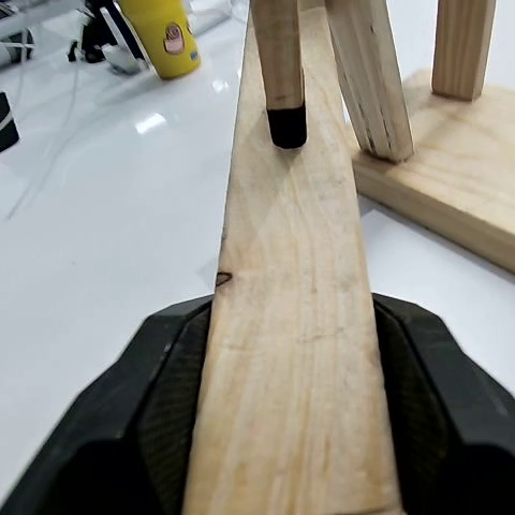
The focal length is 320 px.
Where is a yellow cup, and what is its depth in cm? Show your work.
Pixel: (158, 20)
Edges: (141, 41), (188, 22)
Apparent size = sqrt((188 - 141)^2 + (41 - 22)^2) = 51 px
True size: about 6.8 cm
Distance = focal length * true size / apparent size = 320 * 6.8 / 51 = 42.7 cm
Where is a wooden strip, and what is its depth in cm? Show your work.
Pixel: (466, 20)
Edges: (436, 46), (488, 51)
Apparent size = sqrt((488 - 436)^2 + (51 - 46)^2) = 52 px
True size: about 3.6 cm
Distance = focal length * true size / apparent size = 320 * 3.6 / 52 = 22.2 cm
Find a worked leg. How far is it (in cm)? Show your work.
Pixel: (281, 34)
Edges: (262, 74), (302, 71)
Apparent size = sqrt((302 - 262)^2 + (74 - 71)^2) = 40 px
True size: about 1.1 cm
Distance = focal length * true size / apparent size = 320 * 1.1 / 40 = 8.8 cm
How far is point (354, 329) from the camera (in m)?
0.077
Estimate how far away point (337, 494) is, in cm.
6.1
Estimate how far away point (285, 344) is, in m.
0.076
